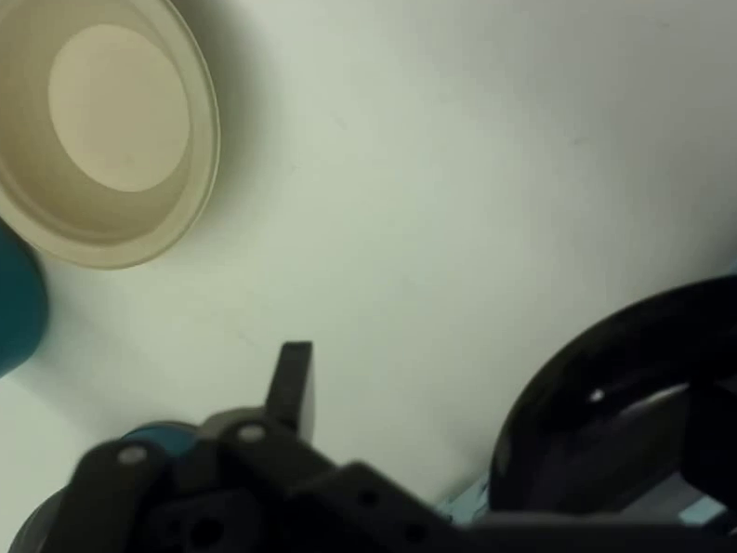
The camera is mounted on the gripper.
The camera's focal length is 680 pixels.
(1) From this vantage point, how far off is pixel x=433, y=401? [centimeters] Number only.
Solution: 37.8
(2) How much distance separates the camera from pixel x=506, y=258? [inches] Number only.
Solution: 13.3
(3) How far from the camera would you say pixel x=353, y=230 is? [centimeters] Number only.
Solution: 35.7
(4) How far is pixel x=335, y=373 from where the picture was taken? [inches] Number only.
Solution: 15.3
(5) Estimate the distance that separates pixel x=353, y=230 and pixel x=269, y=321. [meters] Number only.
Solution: 0.077
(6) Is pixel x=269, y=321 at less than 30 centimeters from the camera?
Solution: no
